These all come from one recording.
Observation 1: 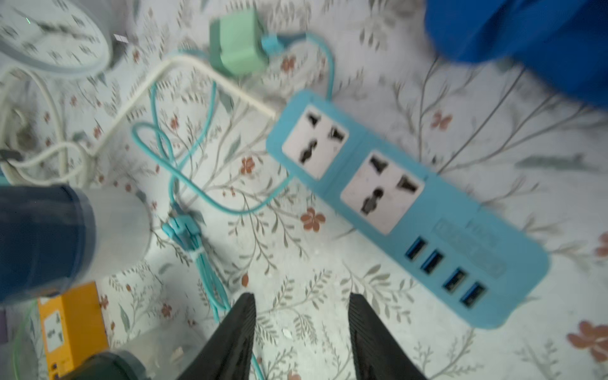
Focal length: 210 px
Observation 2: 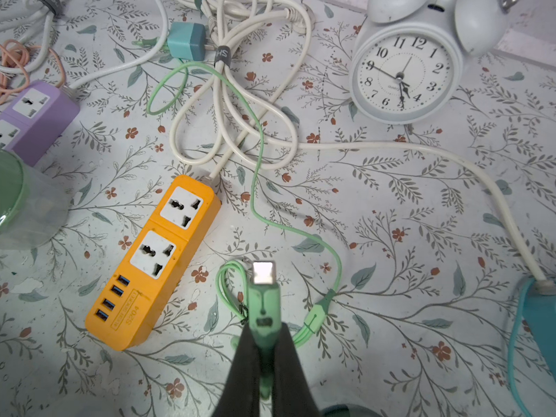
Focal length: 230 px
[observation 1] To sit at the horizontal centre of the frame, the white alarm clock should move right.
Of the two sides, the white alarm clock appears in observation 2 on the right.
